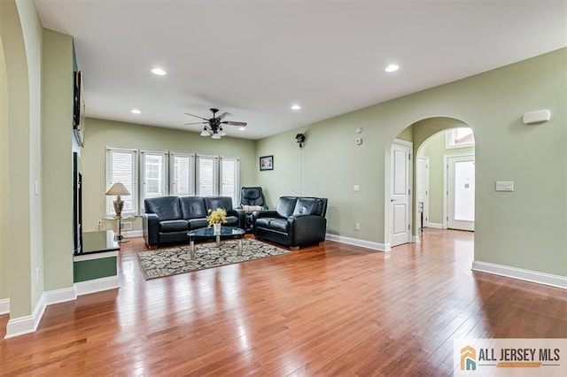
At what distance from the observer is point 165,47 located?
2840 mm

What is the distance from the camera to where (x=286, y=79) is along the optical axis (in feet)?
12.2

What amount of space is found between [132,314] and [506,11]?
14.3 ft

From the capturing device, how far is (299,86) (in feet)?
13.1

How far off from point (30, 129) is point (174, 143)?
4.86 m

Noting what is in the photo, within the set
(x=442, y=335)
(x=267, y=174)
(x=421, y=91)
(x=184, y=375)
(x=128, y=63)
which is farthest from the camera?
(x=267, y=174)

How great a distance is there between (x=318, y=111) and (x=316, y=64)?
2055mm

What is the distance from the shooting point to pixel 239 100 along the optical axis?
4.58 metres

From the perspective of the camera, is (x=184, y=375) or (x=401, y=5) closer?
(x=184, y=375)

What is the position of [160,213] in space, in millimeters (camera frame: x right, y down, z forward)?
(-2695, 555, 5629)

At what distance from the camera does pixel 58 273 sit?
259 cm

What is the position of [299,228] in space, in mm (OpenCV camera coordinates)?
(295, 766, 4871)

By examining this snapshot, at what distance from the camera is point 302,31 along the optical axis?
8.37 feet

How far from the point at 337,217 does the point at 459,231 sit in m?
3.83

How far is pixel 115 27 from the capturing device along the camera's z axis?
250 cm

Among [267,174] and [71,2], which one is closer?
[71,2]

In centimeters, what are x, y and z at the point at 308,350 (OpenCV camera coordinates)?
(18, 117, 185)

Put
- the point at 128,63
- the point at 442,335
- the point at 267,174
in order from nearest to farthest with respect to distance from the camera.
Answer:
1. the point at 442,335
2. the point at 128,63
3. the point at 267,174

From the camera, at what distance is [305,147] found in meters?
6.50

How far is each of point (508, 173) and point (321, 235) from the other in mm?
3099

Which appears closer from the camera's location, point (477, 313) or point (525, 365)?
point (525, 365)

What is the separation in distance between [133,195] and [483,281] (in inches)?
270

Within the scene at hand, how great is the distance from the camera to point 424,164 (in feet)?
24.6
